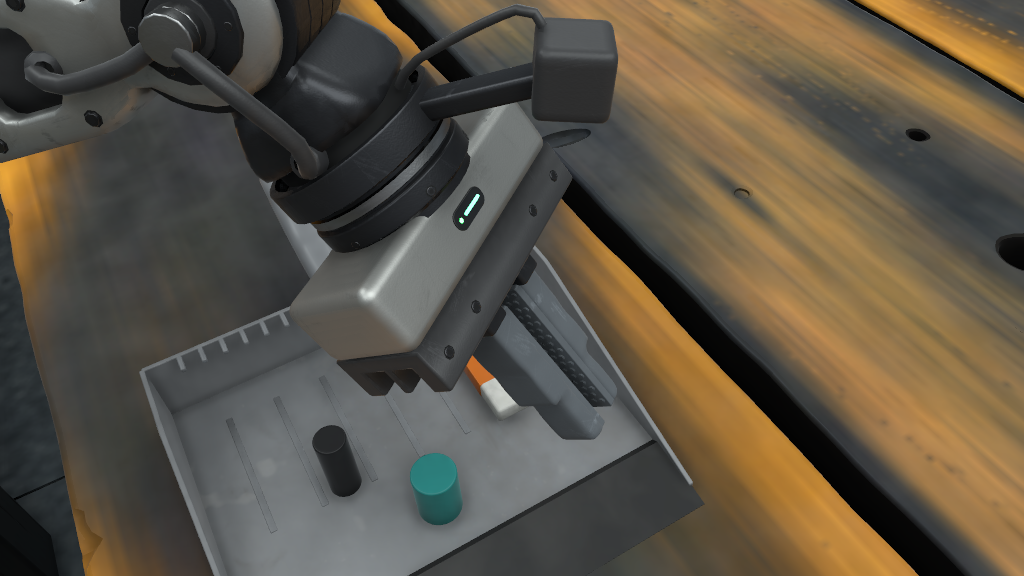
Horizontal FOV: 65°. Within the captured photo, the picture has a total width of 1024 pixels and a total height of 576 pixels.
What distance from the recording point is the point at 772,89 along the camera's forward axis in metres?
0.706

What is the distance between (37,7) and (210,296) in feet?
1.148

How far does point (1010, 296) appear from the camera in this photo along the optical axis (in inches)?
21.21

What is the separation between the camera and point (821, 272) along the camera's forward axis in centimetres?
56.0

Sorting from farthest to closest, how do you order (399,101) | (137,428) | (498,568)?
1. (137,428)
2. (498,568)
3. (399,101)

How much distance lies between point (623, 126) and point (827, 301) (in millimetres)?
231

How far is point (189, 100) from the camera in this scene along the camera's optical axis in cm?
24.9

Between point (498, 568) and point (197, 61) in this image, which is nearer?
point (197, 61)

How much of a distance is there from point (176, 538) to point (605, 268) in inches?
12.51

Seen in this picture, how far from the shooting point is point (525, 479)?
1.500 feet

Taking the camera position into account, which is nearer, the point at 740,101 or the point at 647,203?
the point at 647,203

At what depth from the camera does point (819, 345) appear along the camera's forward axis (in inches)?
20.38

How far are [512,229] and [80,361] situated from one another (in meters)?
0.372

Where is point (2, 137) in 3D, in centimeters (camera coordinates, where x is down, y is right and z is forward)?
(-4.9, -16.7, 26.6)

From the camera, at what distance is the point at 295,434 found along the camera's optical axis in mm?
483

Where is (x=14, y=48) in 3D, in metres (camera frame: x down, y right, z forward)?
(-0.075, -0.156, 0.254)

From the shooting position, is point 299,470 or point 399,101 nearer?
point 399,101

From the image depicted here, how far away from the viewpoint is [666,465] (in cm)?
45.9

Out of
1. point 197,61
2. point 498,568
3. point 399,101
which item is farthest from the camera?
point 498,568

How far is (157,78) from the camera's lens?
24.3cm

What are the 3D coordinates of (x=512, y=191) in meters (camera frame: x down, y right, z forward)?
(-0.036, 0.000, 0.304)

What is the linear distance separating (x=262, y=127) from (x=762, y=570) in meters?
0.336

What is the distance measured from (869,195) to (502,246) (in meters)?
0.419
